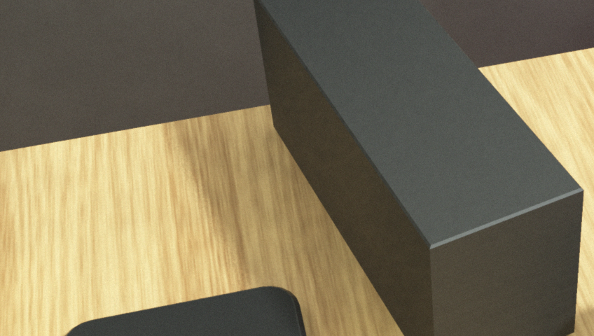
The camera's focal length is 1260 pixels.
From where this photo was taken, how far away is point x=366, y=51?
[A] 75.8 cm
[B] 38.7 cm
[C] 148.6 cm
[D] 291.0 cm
[B]
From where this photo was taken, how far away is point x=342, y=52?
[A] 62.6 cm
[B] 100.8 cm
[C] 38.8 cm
[C]
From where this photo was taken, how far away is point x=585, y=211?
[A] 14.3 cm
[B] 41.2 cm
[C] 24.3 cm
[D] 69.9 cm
[B]
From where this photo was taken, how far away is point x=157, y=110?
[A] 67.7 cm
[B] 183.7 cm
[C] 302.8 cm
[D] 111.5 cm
[A]
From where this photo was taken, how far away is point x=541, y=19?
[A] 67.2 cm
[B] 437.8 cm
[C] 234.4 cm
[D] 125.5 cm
[A]
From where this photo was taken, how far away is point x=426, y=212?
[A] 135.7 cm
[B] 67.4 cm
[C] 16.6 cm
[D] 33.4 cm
[D]
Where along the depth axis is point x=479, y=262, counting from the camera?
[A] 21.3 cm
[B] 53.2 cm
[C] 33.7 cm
[C]
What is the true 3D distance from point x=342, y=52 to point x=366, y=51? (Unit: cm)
0.8 cm
